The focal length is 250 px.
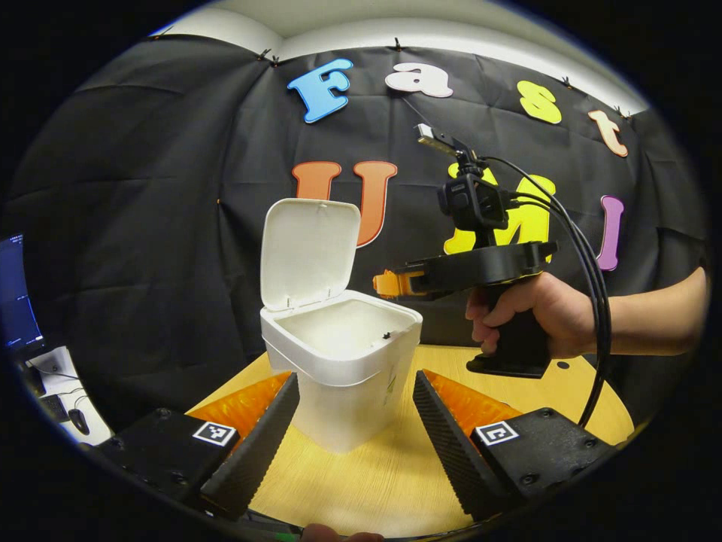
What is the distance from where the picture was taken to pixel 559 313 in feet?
0.417

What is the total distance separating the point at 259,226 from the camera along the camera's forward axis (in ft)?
2.256

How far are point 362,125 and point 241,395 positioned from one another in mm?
790

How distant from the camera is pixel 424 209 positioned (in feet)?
2.028

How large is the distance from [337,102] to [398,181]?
1.332 ft

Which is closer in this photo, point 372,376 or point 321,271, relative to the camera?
point 372,376

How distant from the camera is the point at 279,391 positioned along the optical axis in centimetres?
11.0

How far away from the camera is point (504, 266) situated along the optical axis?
12.5cm

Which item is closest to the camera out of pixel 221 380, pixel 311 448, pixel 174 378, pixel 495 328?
pixel 495 328

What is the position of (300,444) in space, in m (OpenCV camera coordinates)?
(-0.113, 0.362, 0.324)

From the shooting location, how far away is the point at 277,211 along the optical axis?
293 mm

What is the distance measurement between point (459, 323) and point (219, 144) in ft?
3.428

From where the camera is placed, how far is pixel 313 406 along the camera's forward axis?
0.278 meters

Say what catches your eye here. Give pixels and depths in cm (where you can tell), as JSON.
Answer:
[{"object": "wooden table", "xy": [363, 482]}, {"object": "white bin", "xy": [341, 376], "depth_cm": 23.3}]

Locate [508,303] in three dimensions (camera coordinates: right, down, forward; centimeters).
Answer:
(11.8, 2.9, 16.5)

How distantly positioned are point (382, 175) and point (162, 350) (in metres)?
0.936

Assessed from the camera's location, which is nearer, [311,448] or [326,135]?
[311,448]

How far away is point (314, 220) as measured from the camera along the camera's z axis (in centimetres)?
35.0
